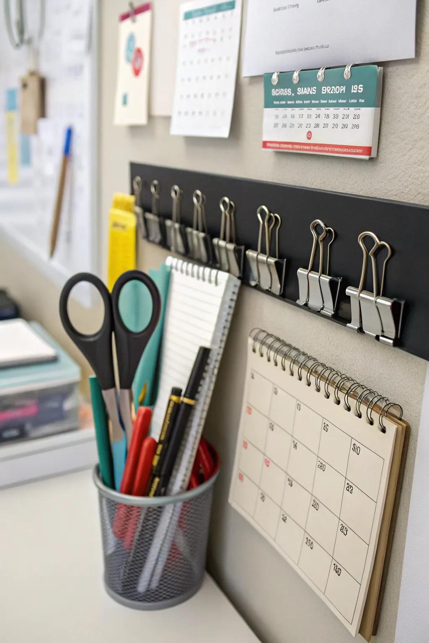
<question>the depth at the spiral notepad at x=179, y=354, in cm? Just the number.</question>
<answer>68.0</answer>
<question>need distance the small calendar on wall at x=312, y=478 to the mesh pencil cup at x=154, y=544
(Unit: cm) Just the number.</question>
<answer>13.3</answer>
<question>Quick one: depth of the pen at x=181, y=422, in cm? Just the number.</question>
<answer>63.7</answer>
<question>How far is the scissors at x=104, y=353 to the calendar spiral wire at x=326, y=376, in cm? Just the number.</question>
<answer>15.9</answer>
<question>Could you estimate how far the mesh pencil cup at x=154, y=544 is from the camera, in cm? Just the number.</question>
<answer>64.7</answer>
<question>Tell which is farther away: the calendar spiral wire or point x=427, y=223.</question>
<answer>calendar spiral wire</answer>
